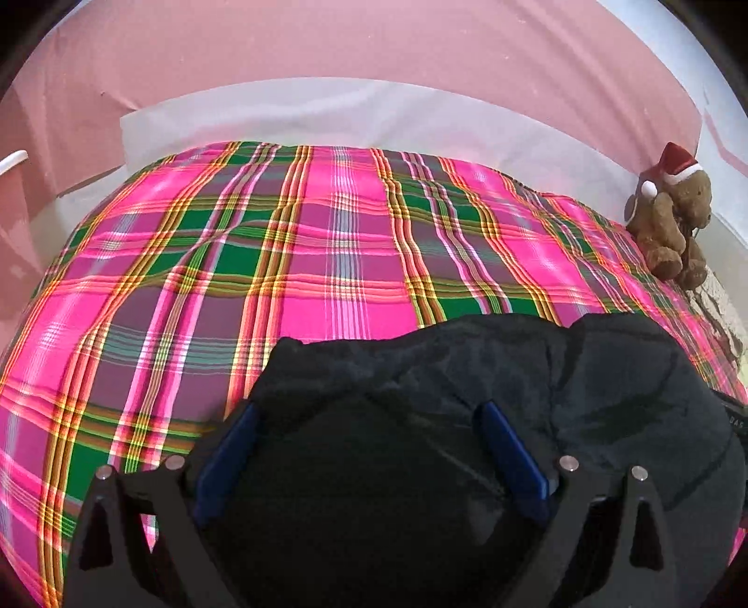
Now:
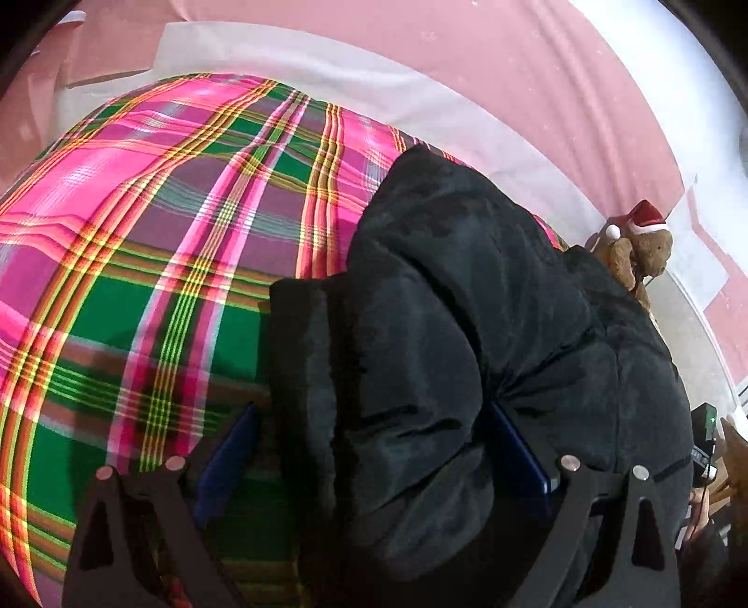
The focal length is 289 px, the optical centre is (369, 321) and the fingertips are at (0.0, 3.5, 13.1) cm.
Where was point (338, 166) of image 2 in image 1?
[295, 233]
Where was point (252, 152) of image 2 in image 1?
[189, 260]
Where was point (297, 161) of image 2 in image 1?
[243, 249]
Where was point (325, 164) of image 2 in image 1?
[277, 239]
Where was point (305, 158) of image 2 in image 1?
[252, 240]
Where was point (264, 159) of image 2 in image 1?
[203, 264]
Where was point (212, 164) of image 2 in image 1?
[150, 294]
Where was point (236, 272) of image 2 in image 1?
[170, 426]
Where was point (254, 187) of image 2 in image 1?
[190, 307]
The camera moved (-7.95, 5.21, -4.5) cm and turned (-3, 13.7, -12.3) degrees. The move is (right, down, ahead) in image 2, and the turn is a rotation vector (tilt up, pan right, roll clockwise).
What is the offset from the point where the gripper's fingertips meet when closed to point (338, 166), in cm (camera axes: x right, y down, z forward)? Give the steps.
In image 1: (295, 233)
Lens distortion: noticeable, but triangulation still works here
With the camera's turn undone = (295, 233) rotated by (3, -13.7, 12.3) degrees = (239, 184)
Parallax in x = 239 − 338 = -99 px
Pixels from centre = 239 − 369 = -130 px
Depth = (focal length × move right − pixels from centre × move ahead) / parallax = (289 × (-7.95) − (-130) × (-4.5)) / (-99) = (-2297.55 − 585) / (-99) = -2882.55 / (-99) = 29.1 cm
Right of the camera ≈ -3.5 cm
Down from the camera ≈ -17.6 cm
Offset = (right, down, depth) − fingertips = (-3.5, -17.6, 29.1) − (0.0, 3.5, 13.1) = (-3.5, -21.1, 16.0) cm
Would closing now pinch that exact spot? no
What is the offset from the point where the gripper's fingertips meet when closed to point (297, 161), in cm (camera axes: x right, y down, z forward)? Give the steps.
In image 1: (243, 249)
Lens distortion: noticeable, but triangulation still works here
With the camera's turn undone = (243, 249) rotated by (3, -13.7, 12.3) degrees = (171, 183)
Parallax in x = 171 − 297 = -126 px
Pixels from centre = 171 − 369 = -198 px
Depth = (focal length × move right − pixels from centre × move ahead) / parallax = (289 × (-7.95) − (-198) × (-4.5)) / (-126) = (-2297.55 − 891) / (-126) = -3188.55 / (-126) = 25.3 cm
Right of the camera ≈ -7.3 cm
Down from the camera ≈ -16.2 cm
Offset = (right, down, depth) − fingertips = (-7.3, -16.2, 25.3) − (0.0, 3.5, 13.1) = (-7.3, -19.7, 12.2) cm
Would closing now pinch that exact spot? no
